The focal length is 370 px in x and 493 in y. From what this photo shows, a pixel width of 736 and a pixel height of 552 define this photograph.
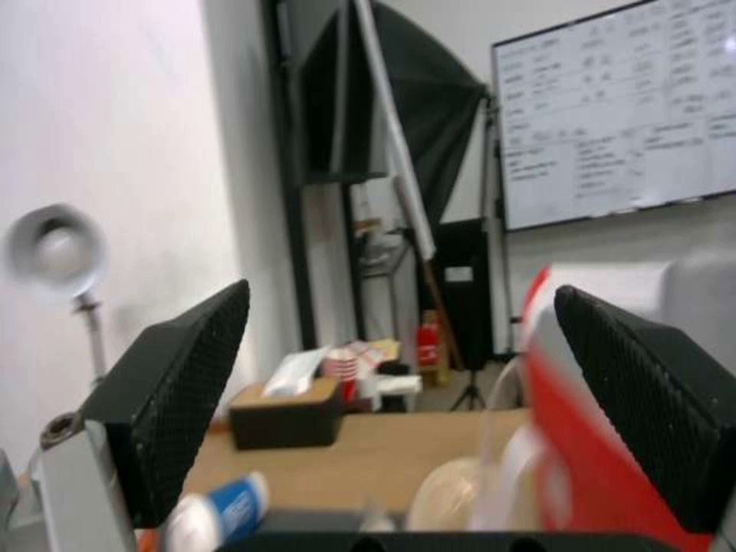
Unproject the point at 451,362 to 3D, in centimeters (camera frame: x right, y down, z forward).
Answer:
(62.2, 48.2, 278.2)

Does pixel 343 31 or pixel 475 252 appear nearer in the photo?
pixel 343 31

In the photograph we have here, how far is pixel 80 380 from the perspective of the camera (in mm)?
1027

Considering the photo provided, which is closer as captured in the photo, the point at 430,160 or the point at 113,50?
the point at 113,50

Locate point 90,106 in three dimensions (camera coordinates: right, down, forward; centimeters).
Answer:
(-64.7, -29.8, 86.0)

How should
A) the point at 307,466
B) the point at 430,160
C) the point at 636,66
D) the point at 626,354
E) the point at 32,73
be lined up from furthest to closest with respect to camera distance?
the point at 636,66
the point at 430,160
the point at 32,73
the point at 307,466
the point at 626,354

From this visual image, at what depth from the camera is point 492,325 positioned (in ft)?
8.725

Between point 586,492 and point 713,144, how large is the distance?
250.2 centimetres

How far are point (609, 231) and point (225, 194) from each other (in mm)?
2295

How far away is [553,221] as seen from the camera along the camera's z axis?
2.197 metres

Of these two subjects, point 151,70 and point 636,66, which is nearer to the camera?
point 151,70

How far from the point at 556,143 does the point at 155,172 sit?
80.83 inches

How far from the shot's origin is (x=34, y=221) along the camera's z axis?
582 millimetres

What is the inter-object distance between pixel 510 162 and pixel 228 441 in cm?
196.1

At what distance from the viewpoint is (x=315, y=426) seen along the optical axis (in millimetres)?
748

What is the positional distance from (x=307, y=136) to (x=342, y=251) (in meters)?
0.563

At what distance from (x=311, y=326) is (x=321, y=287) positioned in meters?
0.169

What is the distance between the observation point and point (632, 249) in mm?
2241

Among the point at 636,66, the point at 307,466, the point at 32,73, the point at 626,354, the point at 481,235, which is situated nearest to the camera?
the point at 626,354

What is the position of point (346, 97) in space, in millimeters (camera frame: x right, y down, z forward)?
(-60, -371, 1029)

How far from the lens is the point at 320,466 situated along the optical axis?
702mm

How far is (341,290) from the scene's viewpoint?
1333 mm

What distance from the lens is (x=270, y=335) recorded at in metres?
0.946
